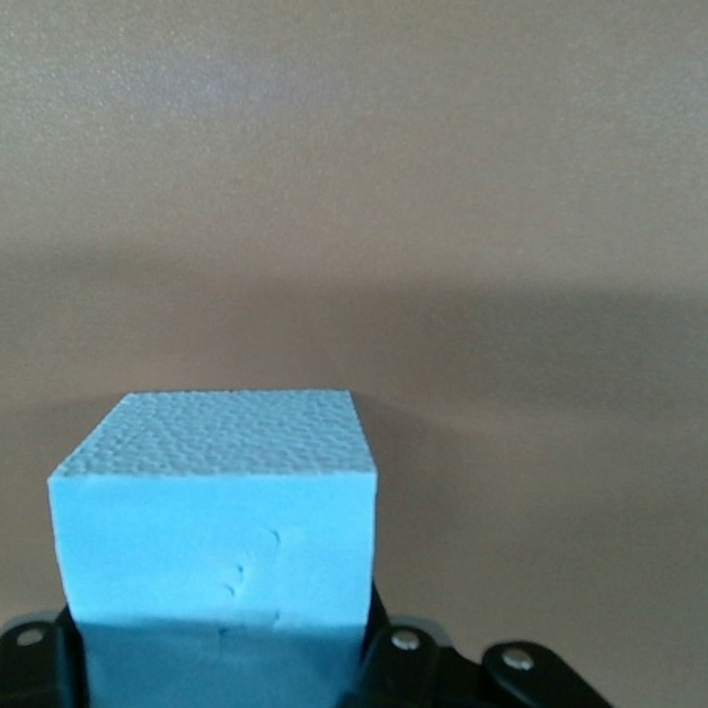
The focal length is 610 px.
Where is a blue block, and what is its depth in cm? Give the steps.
Location: (214, 512)
Opposite edges: (60, 563), (371, 563)
Span in pixels = 371 − 60 = 311 px
Actual span ≈ 5.8 cm
Distance from the camera = focal length × actual span ÷ span in pixels = 610 × 5.8 ÷ 311 = 11.4 cm
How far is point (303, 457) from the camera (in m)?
0.118
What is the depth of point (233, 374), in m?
0.163
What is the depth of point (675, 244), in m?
0.147
